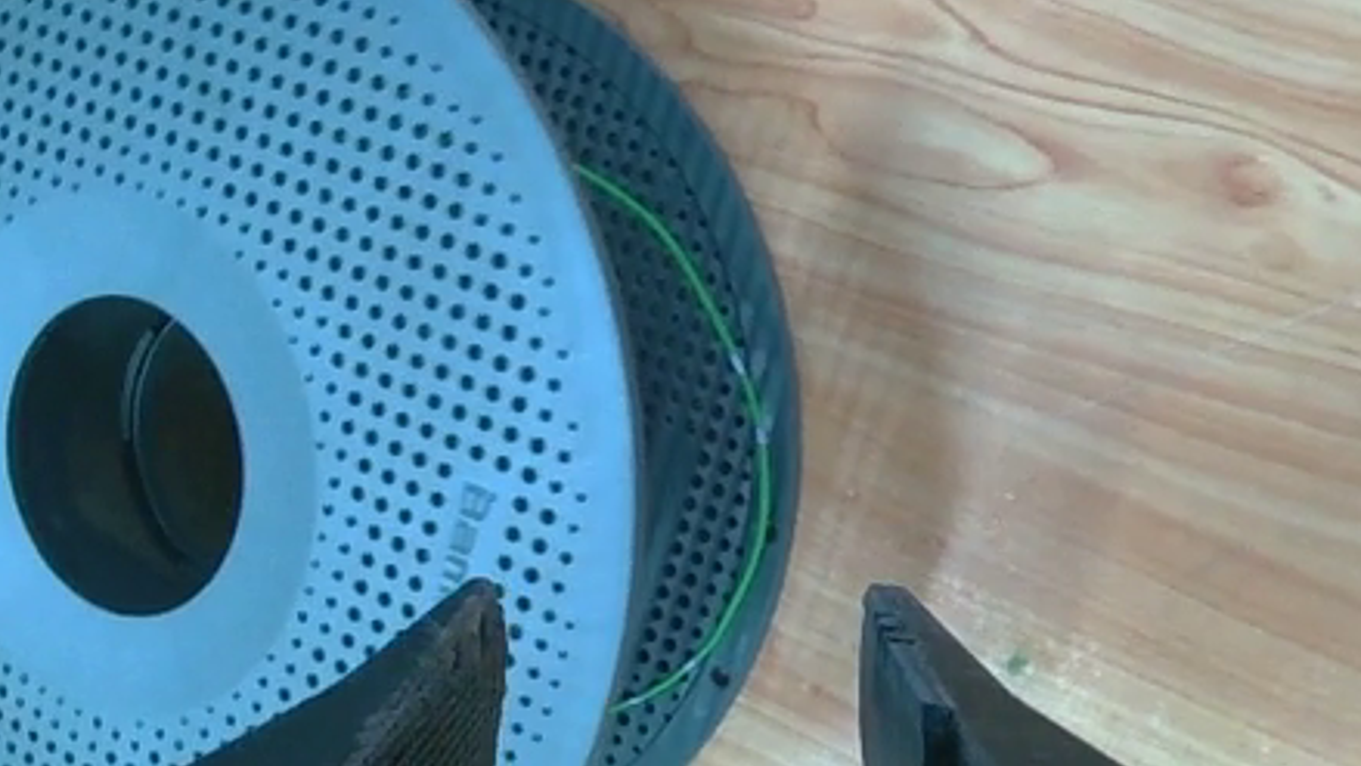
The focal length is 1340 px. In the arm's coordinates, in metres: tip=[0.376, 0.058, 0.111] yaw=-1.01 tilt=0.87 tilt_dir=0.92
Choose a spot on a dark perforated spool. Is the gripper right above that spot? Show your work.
Dark perforated spool: pixel (630, 131)
Going straight down, the gripper lands at: (915, 516)
Error right in the image ≈ -0.054 m
Error up in the image ≈ 0.070 m
Image right, in the arm's axes = (cos(yaw), sin(yaw)) = (cos(-1.01), sin(-1.01)) = (0.532, -0.847)
Image up, in the arm's axes = (-sin(yaw), cos(yaw)) = (0.847, 0.532)
Move = error right · image right + error up · image up = -0.054 · (0.532, -0.847) + 0.070 · (0.847, 0.532) = (0.031, 0.083) m
New position = tip + move = (0.376, 0.058) + (0.031, 0.083) = (0.407, 0.141) m
Distance to move = √(0.031² + 0.083²) = 0.089 m
Lined up (within 0.02 m)? 0.089 ≥ 0.02, so no
